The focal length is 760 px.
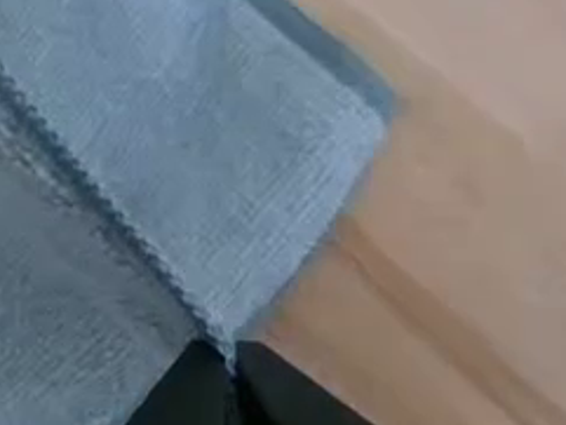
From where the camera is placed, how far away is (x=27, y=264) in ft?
0.567

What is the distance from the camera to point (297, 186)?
166 millimetres

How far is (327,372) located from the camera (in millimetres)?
168

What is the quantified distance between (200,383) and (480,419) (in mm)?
95

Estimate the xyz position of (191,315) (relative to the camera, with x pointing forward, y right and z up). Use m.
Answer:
(0.169, -0.021, -0.023)

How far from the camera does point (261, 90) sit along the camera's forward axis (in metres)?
0.166

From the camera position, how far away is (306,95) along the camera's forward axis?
0.543ft

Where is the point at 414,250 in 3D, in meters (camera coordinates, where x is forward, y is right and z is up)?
(0.166, 0.027, -0.008)

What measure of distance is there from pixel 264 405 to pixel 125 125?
100 millimetres

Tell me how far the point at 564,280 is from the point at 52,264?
0.110 meters

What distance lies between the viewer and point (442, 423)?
166mm

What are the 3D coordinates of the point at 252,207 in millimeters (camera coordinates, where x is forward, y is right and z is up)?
(167, -7, 1)

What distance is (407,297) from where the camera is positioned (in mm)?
166

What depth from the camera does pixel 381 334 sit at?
0.548ft

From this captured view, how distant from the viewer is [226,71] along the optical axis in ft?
0.547

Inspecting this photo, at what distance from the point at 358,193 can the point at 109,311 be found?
61mm

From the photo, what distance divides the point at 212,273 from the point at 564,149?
0.249 ft

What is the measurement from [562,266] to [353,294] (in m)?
0.042
